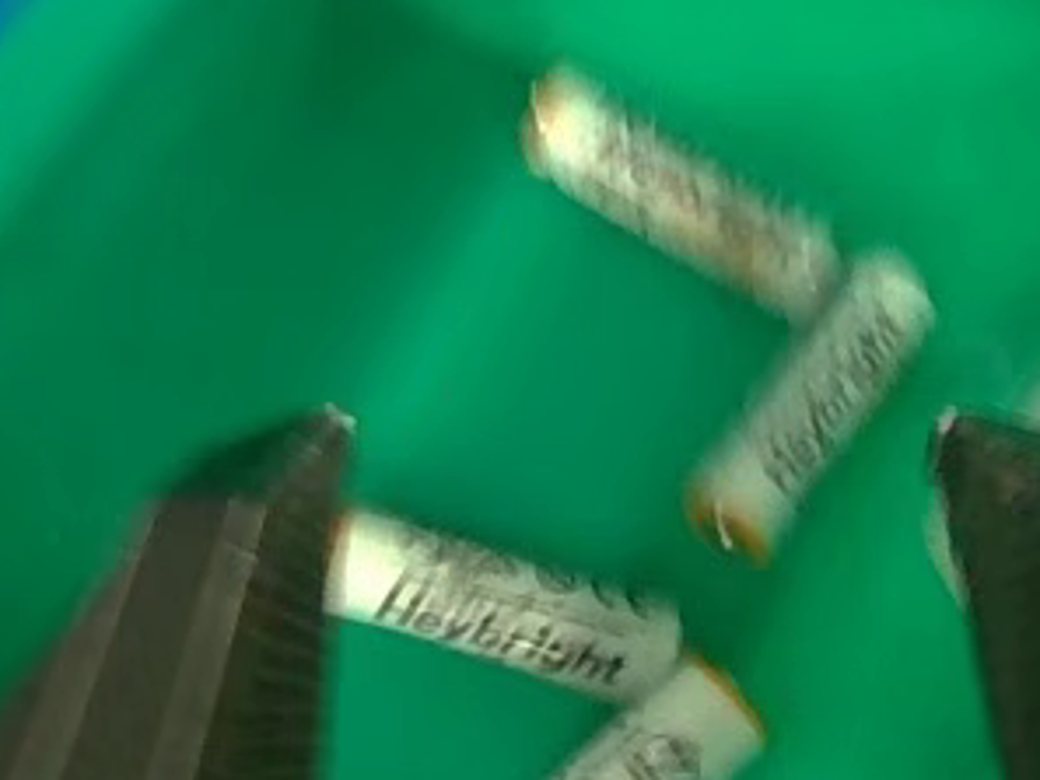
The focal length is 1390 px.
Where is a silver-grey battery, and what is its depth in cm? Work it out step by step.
Position in the image: (828, 383)
Opposite edges: (714, 541), (913, 266)
Span in pixels = √((913 − 714)² + (541 − 266)²) = 339 px
Physical span ≈ 5.5 cm
Distance from the camera = focal length × physical span ÷ span in pixels = 1390 × 5.5 ÷ 339 = 22.6 cm
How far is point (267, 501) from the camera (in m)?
0.076
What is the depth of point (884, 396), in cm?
21.6
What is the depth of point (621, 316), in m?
0.218
